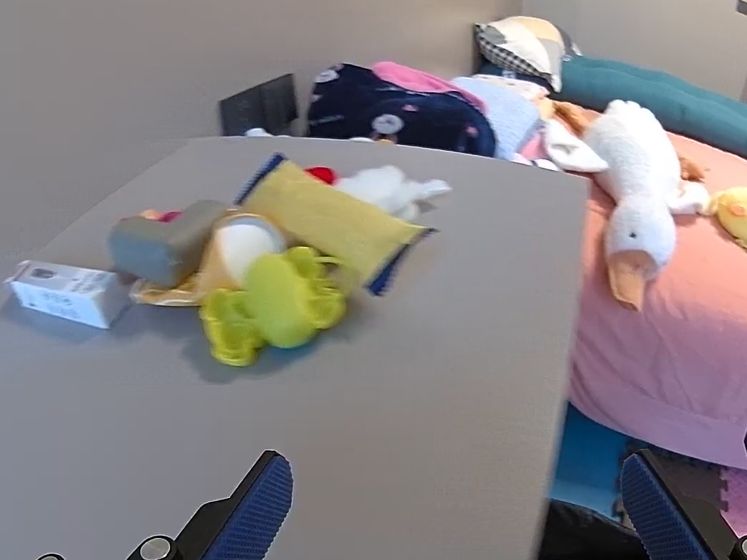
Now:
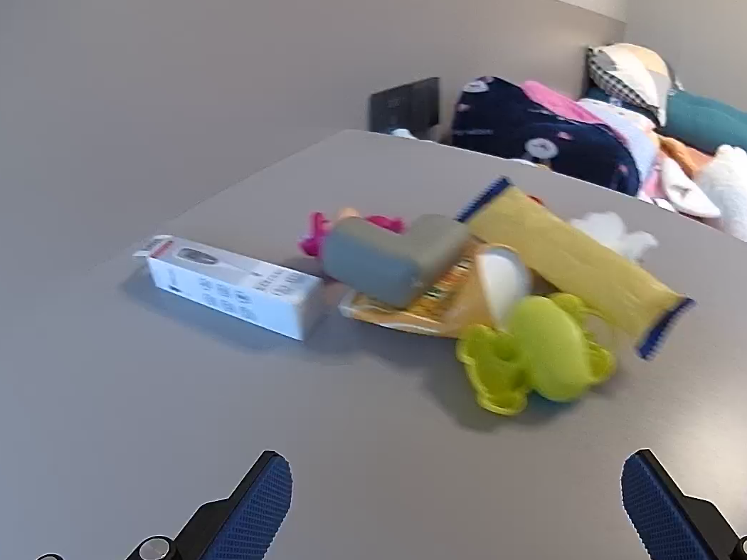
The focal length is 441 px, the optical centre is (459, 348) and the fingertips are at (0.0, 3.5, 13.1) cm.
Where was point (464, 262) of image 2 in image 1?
[213, 235]
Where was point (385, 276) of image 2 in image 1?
[151, 260]
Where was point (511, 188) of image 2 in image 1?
[284, 162]
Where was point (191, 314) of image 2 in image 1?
[40, 323]
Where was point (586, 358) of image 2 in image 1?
[312, 304]
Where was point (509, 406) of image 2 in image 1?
[241, 358]
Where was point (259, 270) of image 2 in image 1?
[78, 275]
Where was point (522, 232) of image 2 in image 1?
[279, 199]
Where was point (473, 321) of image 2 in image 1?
[215, 286]
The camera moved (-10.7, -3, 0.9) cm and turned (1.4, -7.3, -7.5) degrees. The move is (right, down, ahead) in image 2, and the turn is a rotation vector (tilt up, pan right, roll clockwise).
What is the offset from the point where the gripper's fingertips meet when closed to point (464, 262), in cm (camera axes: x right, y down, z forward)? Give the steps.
Match in image 1: (213, 235)
Lens distortion: too large to triangulate
Estimated depth: about 24.4 cm
Right of the camera = (x - centre x) * depth / focal length = (464 - 459) * 24.4 / 441 = 0.3 cm
Down from the camera = (y - centre y) * depth / focal length = (262 - 348) * 24.4 / 441 = -4.8 cm
Offset = (right, down, depth) - fingertips = (0.3, -4.8, 24.4) - (0.0, 3.5, 13.1) = (0.3, -8.3, 11.3) cm
Is that point where the fingertips would close? no
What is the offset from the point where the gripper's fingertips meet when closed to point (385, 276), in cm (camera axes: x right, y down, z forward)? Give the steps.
Match in image 1: (151, 260)
Lens distortion: too large to triangulate
Estimated depth: about 21.8 cm
Right of the camera = (x - centre x) * depth / focal length = (385 - 459) * 21.8 / 441 = -3.7 cm
Down from the camera = (y - centre y) * depth / focal length = (276 - 348) * 21.8 / 441 = -3.6 cm
Offset = (right, down, depth) - fingertips = (-3.7, -3.6, 21.8) - (0.0, 3.5, 13.1) = (-3.7, -7.1, 8.7) cm
Is that point where the fingertips would close? no
